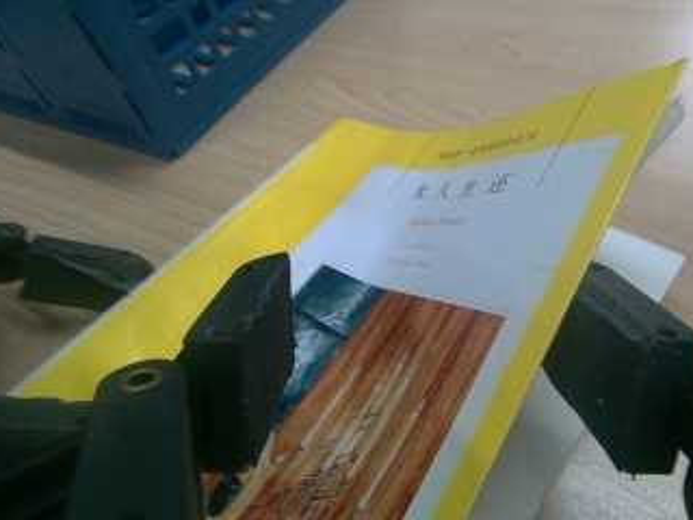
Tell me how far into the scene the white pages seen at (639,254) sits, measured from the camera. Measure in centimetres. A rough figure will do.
Approx. 14 centimetres

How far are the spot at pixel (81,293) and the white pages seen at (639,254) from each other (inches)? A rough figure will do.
Approx. 8 inches

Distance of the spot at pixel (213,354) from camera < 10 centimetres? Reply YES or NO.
YES

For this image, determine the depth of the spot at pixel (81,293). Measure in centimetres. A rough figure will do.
Approx. 18 centimetres

